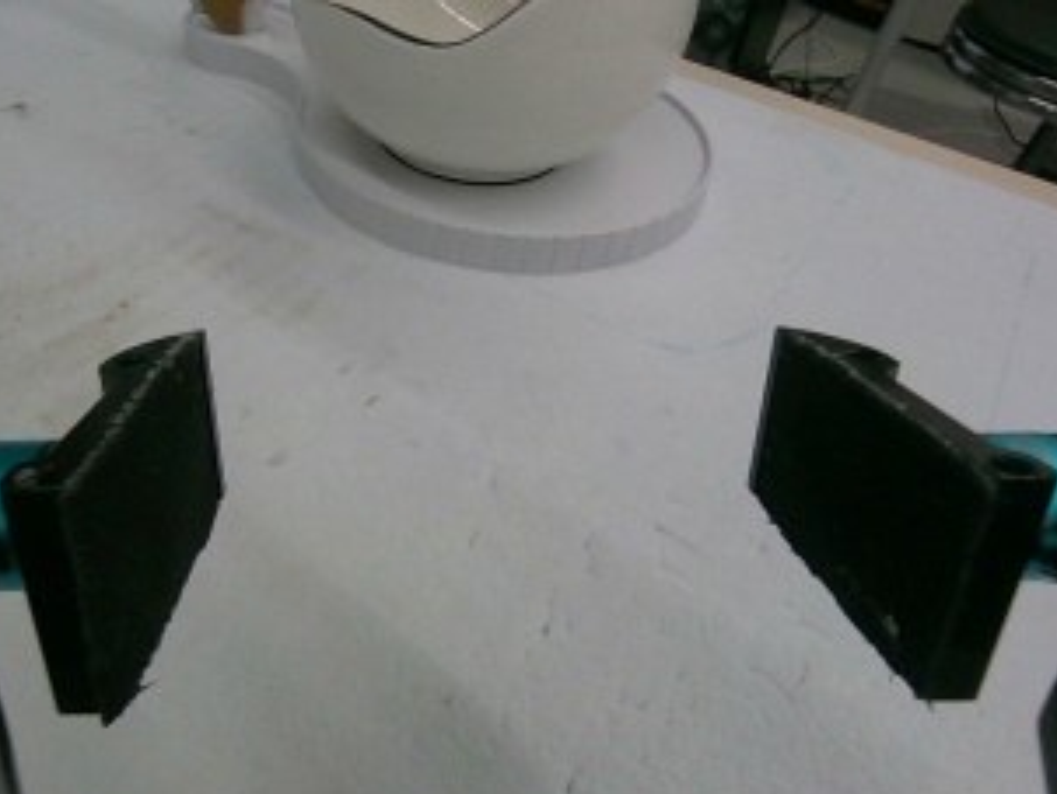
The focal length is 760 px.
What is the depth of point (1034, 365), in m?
0.246
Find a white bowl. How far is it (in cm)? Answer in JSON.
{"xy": [491, 85], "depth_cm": 22.2}
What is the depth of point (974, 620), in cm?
7.7
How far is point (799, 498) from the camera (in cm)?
10.3
